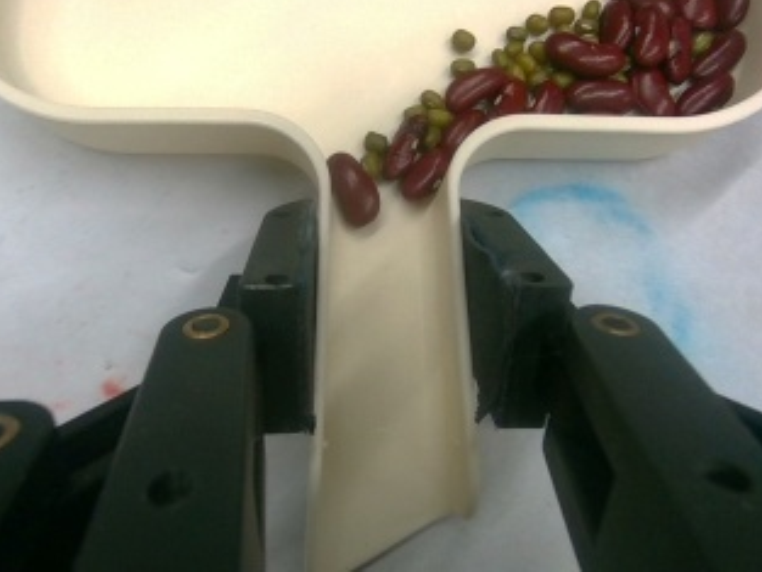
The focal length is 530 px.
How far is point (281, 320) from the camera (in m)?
0.071
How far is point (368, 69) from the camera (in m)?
0.115
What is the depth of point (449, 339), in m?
0.098
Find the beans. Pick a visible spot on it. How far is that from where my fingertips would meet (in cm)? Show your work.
Where the fingertips would meet: at (379, 257), depth ≈ 10.8 cm
Beans: at (570, 62), depth ≈ 10.7 cm
Ahead = object depth − fingertip depth = 10.7 − 10.8 = -0.1 cm
Right of the fingertips ≈ 3.9 cm
Down from the fingertips ≈ -4.0 cm
Total distance = √(ahead² + right² + down²) = √((-0.1)² + 3.9² + (-4.0)²) = 5.6 cm
